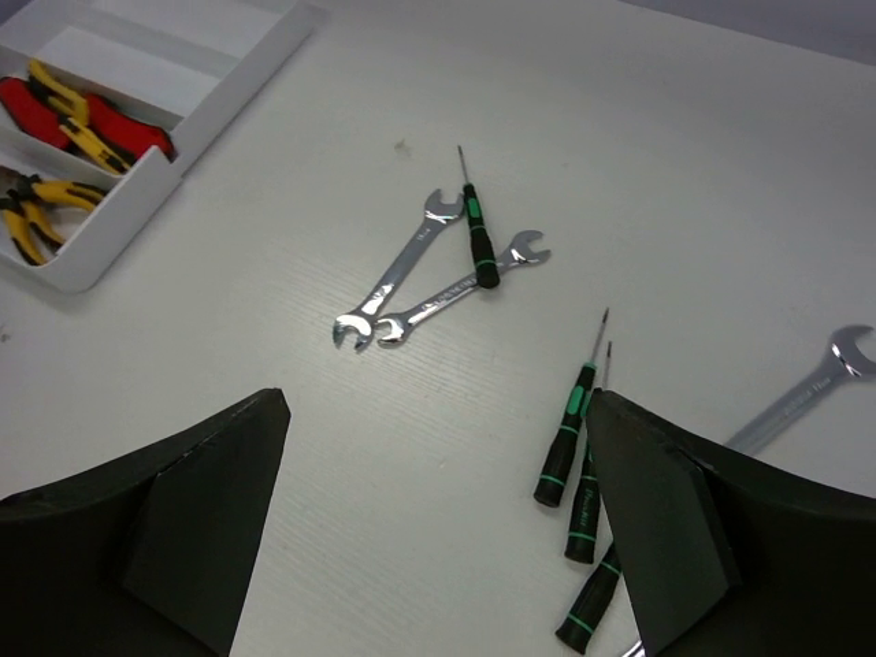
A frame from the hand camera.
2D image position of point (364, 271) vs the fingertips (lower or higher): higher
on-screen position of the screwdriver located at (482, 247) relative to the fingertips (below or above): above
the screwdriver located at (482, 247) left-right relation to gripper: right
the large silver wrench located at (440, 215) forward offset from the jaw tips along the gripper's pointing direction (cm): 26.7
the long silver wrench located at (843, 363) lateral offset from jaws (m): 0.271 to the right
